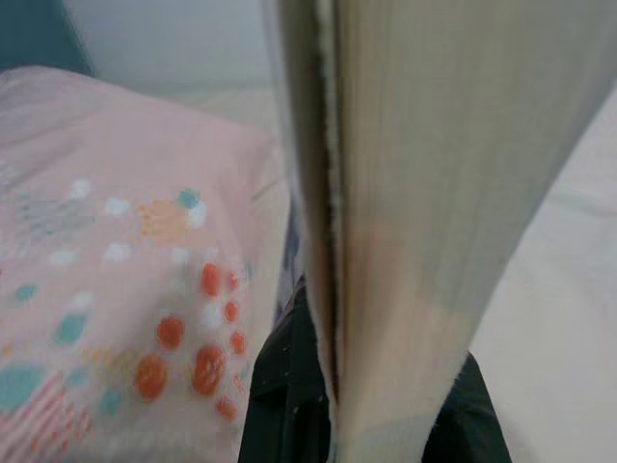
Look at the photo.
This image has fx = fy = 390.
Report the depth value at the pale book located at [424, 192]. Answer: About 5.4 centimetres.
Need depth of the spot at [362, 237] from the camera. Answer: 5.8 centimetres, roughly.
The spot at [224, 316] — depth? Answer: It's 39.6 centimetres away.
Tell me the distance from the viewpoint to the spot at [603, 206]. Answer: Depth: 60.7 centimetres.
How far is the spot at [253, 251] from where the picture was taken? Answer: It's about 52.8 centimetres away.
